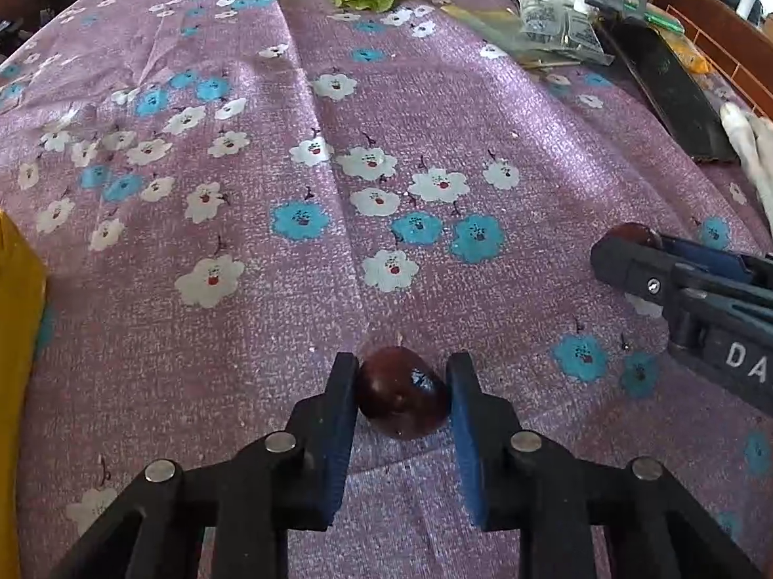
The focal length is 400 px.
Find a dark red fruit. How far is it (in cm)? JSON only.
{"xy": [399, 393], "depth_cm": 10.3}
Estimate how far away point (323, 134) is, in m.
0.189
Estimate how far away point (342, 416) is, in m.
0.088
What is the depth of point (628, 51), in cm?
26.1
